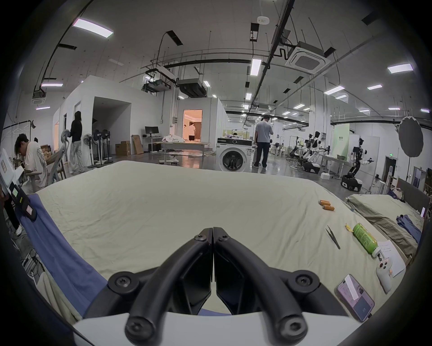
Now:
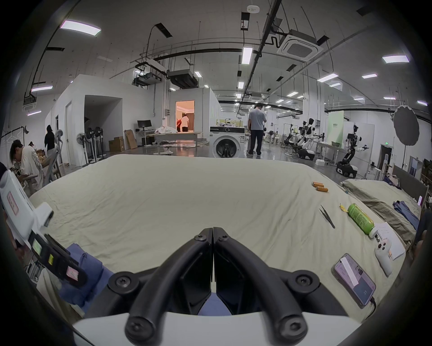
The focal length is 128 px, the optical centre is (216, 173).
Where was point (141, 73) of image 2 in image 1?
[151, 79]
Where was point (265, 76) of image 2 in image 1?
[272, 87]
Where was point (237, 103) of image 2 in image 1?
[244, 113]
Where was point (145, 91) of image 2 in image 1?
[154, 98]
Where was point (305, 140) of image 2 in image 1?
[311, 153]
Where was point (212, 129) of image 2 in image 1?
[219, 140]
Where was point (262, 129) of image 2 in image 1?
[268, 142]
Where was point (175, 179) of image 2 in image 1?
[182, 193]
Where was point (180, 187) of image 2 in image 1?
[188, 203]
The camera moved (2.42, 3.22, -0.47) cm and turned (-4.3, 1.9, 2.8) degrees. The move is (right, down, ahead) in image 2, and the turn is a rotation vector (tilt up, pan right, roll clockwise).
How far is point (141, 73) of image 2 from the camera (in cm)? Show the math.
Same point in image 1: (151, 79)
Lens distortion: too large to triangulate
Estimated depth ≈ 411.8 cm
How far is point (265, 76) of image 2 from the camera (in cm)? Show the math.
Same point in image 1: (272, 87)
Lens distortion: too large to triangulate
Estimated depth ≈ 658.3 cm
